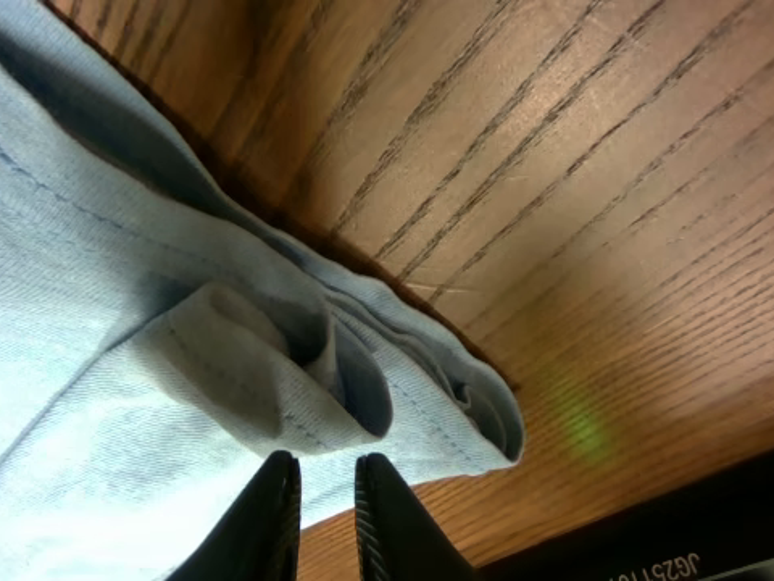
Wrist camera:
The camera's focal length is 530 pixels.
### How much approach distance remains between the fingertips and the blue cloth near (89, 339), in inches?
1.2 in

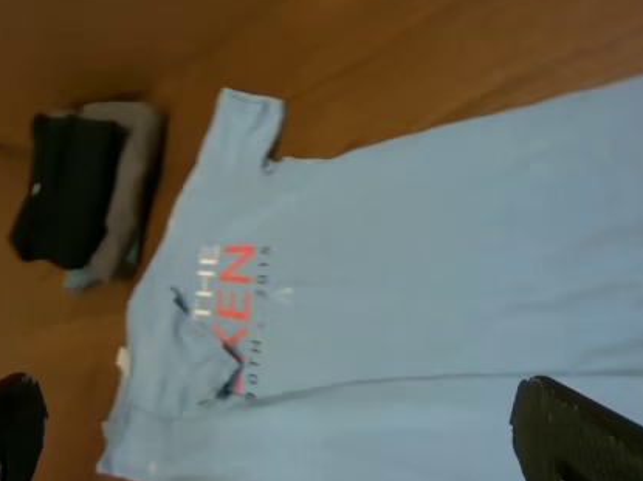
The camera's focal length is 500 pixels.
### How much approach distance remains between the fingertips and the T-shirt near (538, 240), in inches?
9.8 in

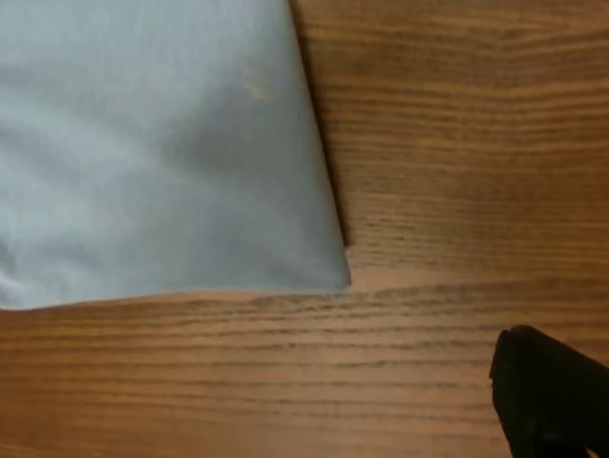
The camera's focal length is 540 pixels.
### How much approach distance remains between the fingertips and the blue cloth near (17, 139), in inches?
4.5 in

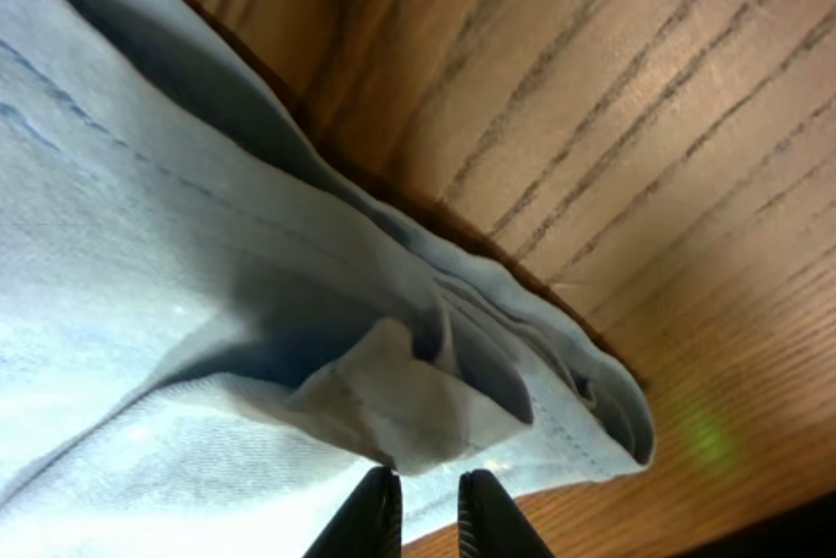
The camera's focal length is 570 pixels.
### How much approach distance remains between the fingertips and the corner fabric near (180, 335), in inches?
1.1 in

